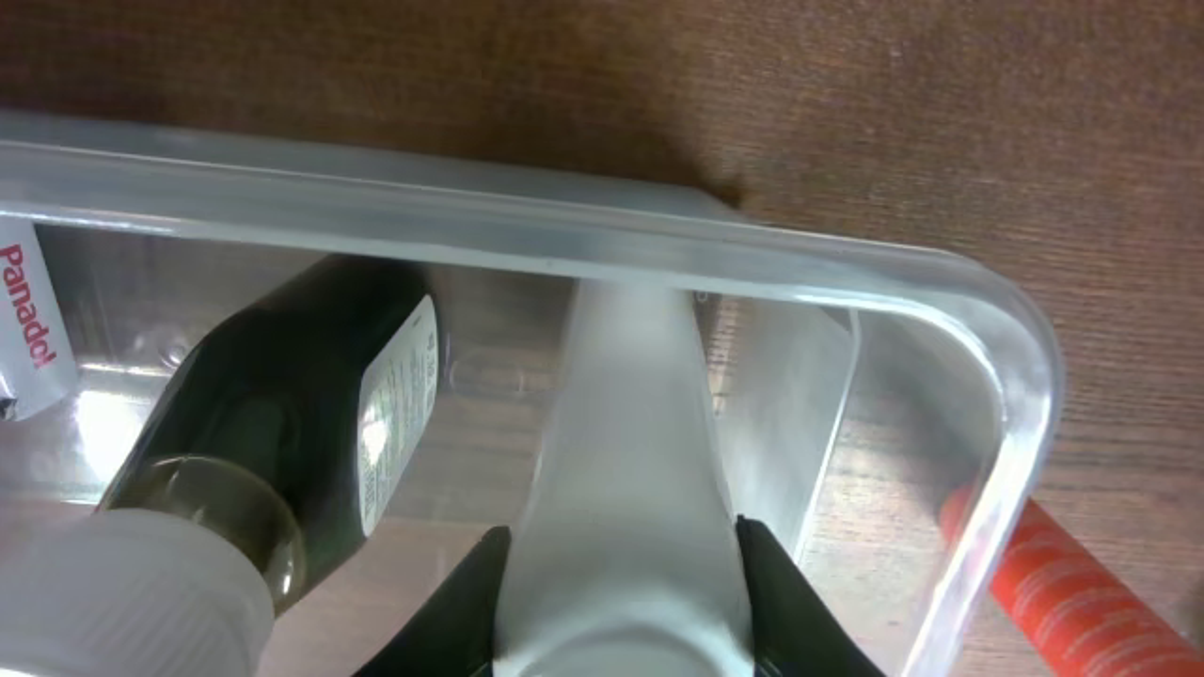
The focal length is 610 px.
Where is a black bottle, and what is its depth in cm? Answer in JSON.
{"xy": [273, 448], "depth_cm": 9.5}
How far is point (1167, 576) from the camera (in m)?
0.22
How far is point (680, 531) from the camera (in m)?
0.08
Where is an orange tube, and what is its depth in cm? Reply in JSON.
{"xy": [1097, 632], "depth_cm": 14.4}
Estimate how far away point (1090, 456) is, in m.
0.20
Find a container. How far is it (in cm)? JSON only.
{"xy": [222, 200], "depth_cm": 7.2}
